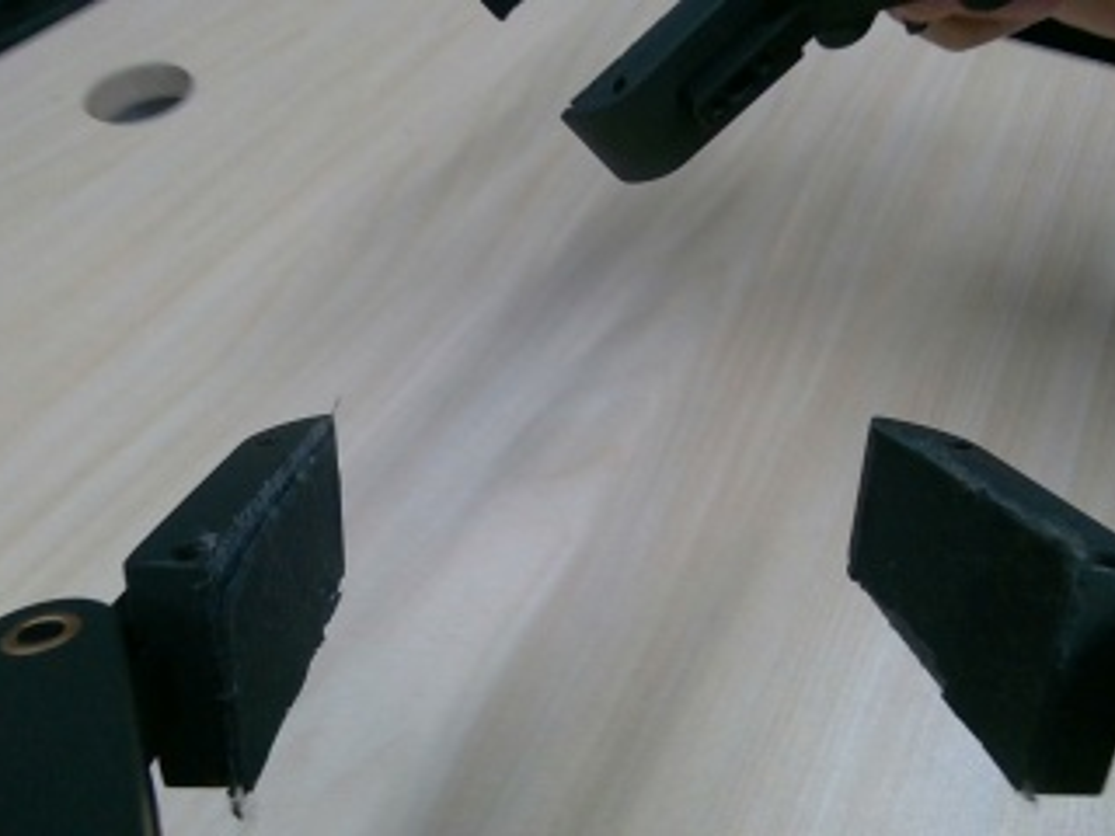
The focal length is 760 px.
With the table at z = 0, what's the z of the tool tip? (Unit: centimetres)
11

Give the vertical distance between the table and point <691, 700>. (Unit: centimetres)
0

